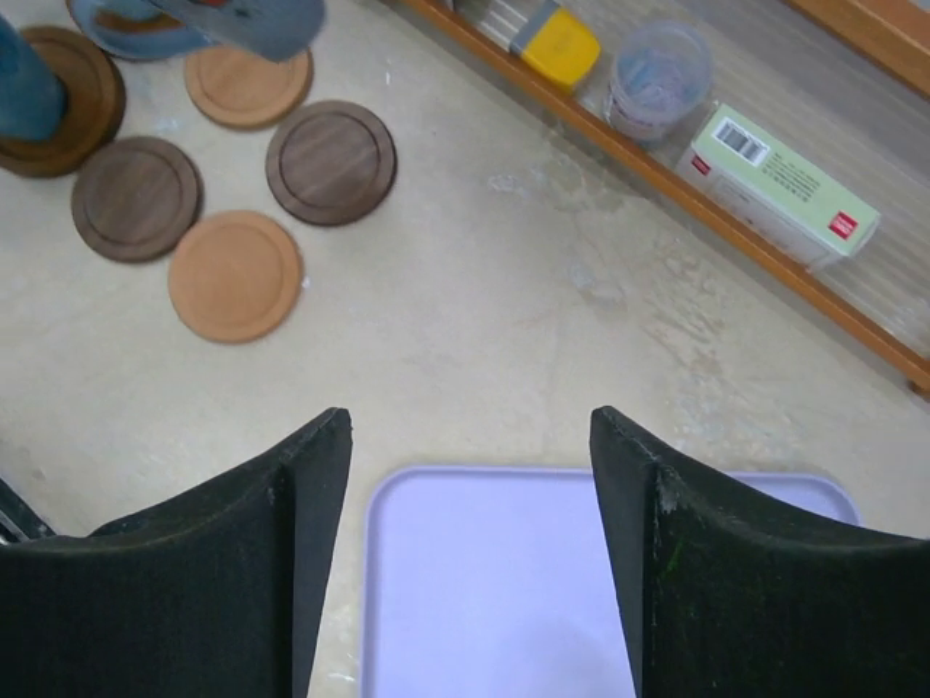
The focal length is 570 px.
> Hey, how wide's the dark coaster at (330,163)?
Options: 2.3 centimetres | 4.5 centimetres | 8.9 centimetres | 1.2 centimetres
8.9 centimetres
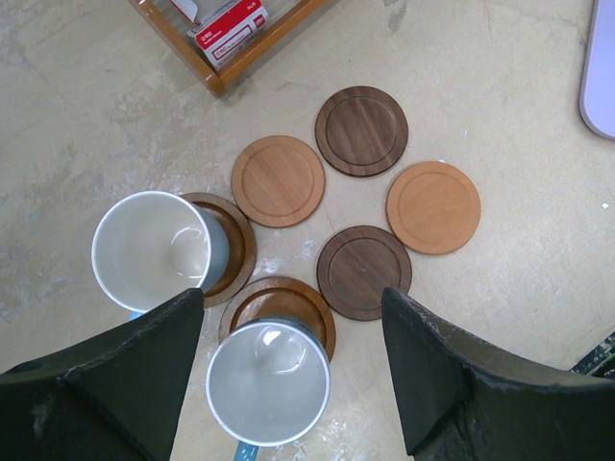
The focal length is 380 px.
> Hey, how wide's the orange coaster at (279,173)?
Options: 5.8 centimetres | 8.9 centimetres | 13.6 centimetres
8.9 centimetres
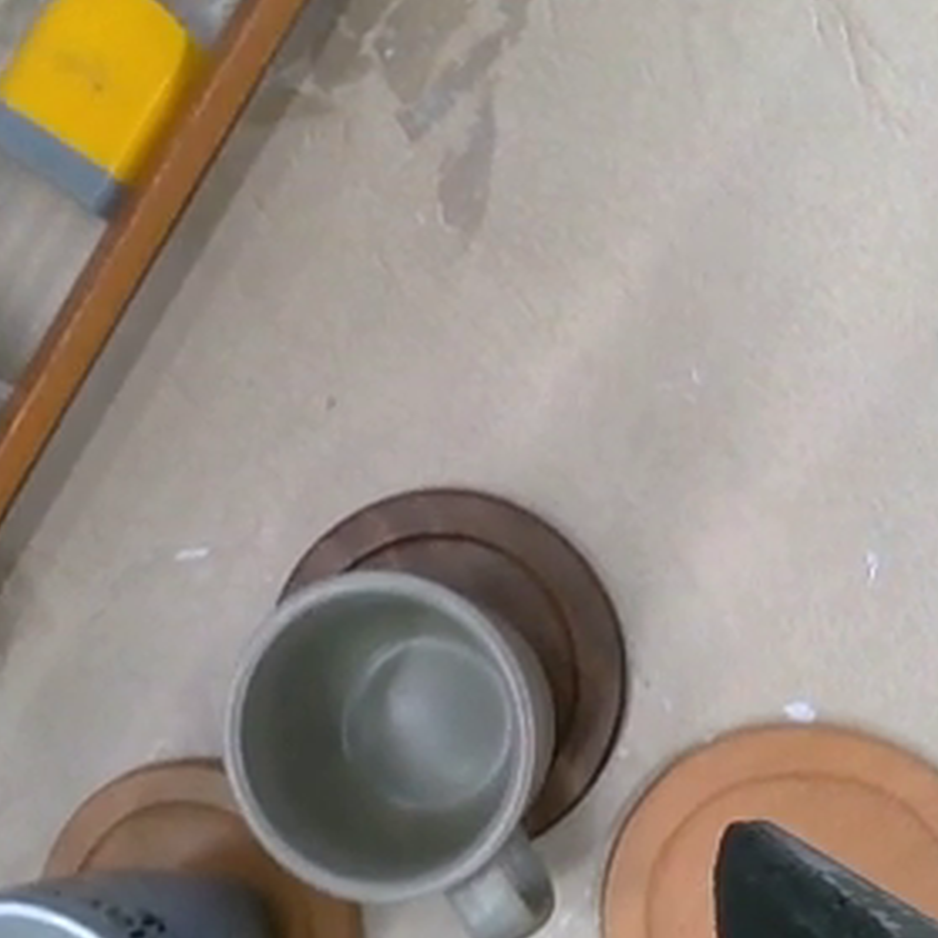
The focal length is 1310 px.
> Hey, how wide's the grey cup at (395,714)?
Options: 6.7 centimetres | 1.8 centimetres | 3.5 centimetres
6.7 centimetres
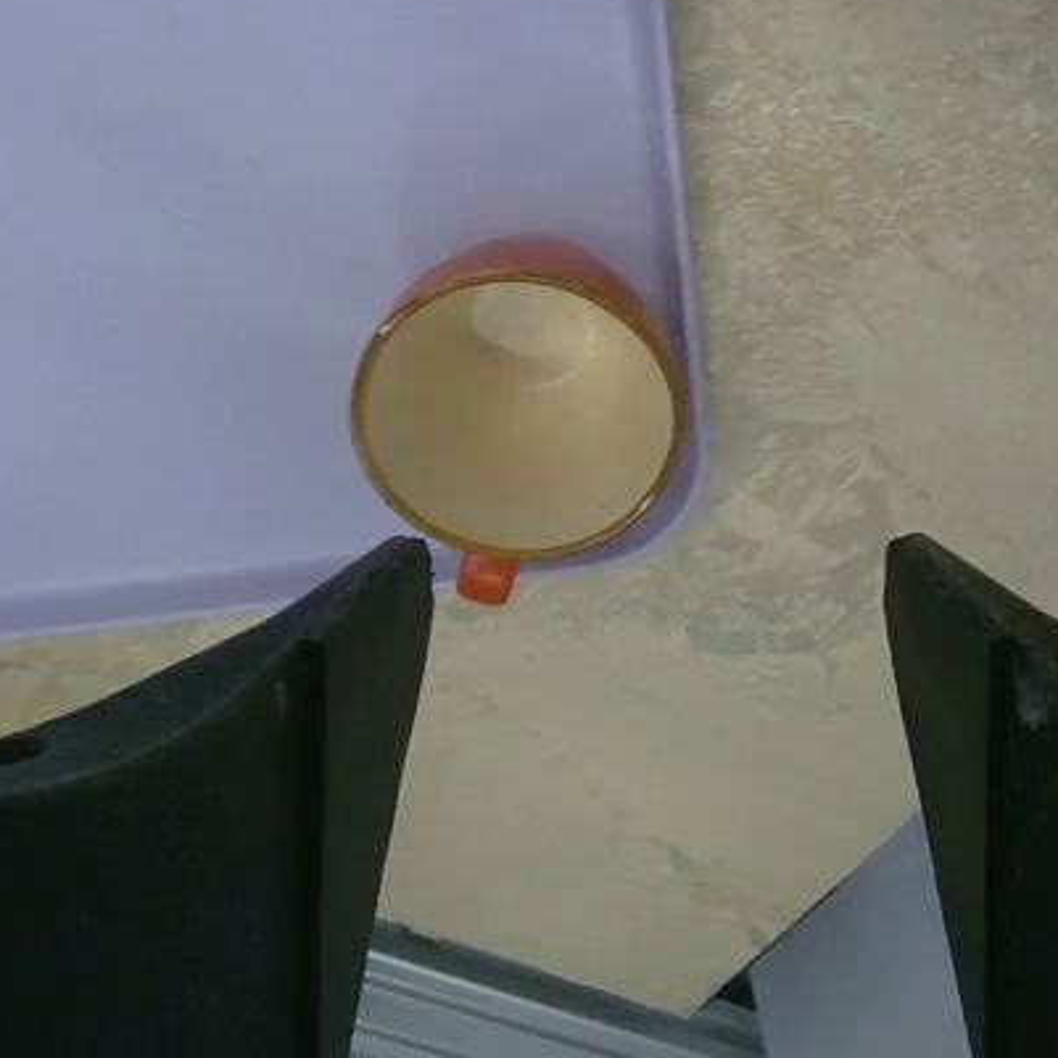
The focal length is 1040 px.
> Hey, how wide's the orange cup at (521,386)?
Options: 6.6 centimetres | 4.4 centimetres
6.6 centimetres
